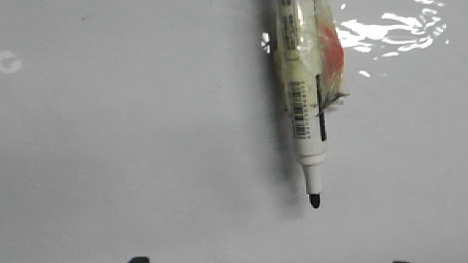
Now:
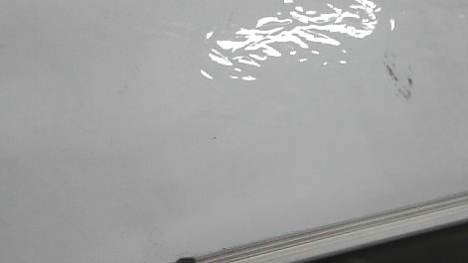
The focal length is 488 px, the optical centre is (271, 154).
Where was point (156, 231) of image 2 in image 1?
[220, 257]
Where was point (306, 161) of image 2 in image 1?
[409, 204]
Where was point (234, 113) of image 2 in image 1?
[335, 135]
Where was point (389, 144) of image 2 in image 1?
out of view
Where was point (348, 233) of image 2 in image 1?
out of view
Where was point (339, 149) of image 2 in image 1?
[451, 196]
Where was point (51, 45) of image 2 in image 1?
[141, 24]
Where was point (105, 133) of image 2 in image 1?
[184, 136]
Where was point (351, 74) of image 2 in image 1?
out of view
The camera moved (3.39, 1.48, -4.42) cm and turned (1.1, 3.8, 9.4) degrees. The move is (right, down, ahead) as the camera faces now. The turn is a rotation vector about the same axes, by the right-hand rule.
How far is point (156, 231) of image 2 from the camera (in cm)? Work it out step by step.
Match in image 1: (220, 257)
Lens distortion: small
With the camera's turn undone = (220, 257) rotated by (-1.1, -3.8, -9.4) degrees = (205, 277)
Parallax in x = 205 − 156 = 49 px
Pixels from centre = 205 − 271 = -66 px
Depth = (focal length × move right − pixels from centre × move ahead) / parallax = (488 × 3.39 − (-66) × (-4.42)) / 49 = (1654.32 − 291.72) / 49 = 1362.6 / 49 = 27.8 cm
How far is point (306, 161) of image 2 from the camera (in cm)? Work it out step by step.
Match in image 1: (409, 204)
Lens distortion: small
With the camera's turn undone = (409, 204) rotated by (-1.1, -3.8, -9.4) degrees = (382, 192)
Parallax in x = 382 − 306 = 76 px
Pixels from centre = 382 − 271 = 111 px
Depth = (focal length × move right − pixels from centre × move ahead) / parallax = (488 × 3.39 − 111 × (-4.42)) / 76 = (1654.32 − (-490.62)) / 76 = 2144.94 / 76 = 28.2 cm
